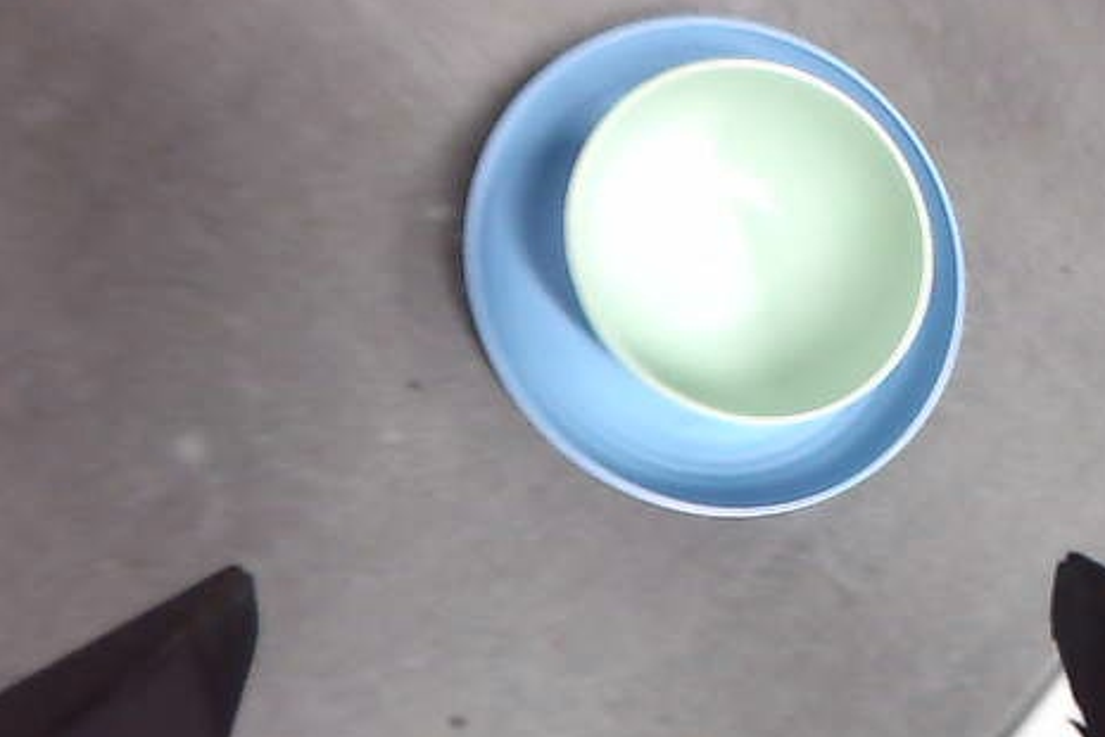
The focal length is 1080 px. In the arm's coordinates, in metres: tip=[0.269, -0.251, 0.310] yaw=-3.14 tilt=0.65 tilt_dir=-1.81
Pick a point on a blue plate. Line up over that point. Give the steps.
Blue plate: pixel (671, 455)
Where the gripper would land: (524, 620)
Gap right in the image ≈ 0.054 m
Gap up in the image ≈ 0.061 m
Image right, in the arm's axes = (cos(yaw), sin(yaw)) = (cos(-3.14), sin(-3.14)) = (-1.000, -0.002)
Image up, in the arm's axes = (-sin(yaw), cos(yaw)) = (0.002, -1.000)
Move = gap right · image right + gap up · image up = 0.054 · (-1.000, -0.002) + 0.061 · (0.002, -1.000) = (-0.054, -0.061) m
Goal = tip + move = (0.269, -0.251) + (-0.054, -0.061) = (0.215, -0.312) m
Distance to move = √((-0.054)² + (-0.061)²) = 0.081 m
Lined up already (within 0.02 m)? 0.081 ≥ 0.02, so no
